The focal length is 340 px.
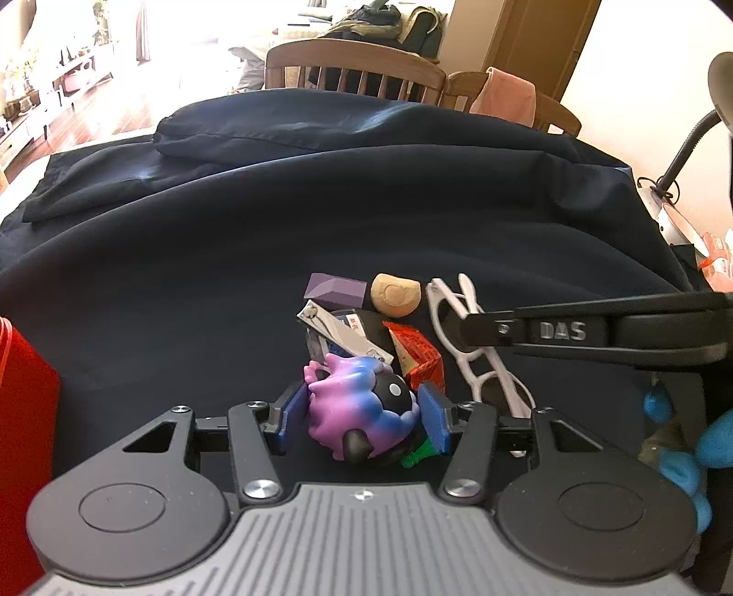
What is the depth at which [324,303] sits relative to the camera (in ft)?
0.70

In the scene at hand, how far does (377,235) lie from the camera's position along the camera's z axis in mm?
255

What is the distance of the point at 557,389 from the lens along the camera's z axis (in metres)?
0.20

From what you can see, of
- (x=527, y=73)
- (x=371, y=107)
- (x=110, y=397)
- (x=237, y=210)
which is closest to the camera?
(x=110, y=397)

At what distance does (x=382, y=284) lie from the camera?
211mm

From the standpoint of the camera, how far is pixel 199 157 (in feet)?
0.89

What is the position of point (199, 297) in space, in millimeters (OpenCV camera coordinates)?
(-105, -5, 205)

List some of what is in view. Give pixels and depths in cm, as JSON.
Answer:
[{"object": "red packet", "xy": [419, 355], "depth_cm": 18.7}, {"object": "beige ball", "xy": [395, 295], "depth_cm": 20.8}, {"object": "purple block", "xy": [336, 290], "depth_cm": 21.1}, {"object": "dark-clothed tabletop", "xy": [183, 284], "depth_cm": 20.6}]

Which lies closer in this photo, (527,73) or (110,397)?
(110,397)

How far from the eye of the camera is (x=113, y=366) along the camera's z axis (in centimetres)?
16.7

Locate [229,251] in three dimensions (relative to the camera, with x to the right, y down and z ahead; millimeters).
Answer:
(-90, -37, 221)

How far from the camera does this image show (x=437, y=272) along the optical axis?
0.798 ft

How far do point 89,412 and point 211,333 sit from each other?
9.5 centimetres

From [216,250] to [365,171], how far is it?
12.1 cm

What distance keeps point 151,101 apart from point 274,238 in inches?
120.37

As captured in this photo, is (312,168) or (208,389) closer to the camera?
(208,389)

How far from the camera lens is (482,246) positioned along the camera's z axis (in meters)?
0.27

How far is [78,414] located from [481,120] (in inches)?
16.69
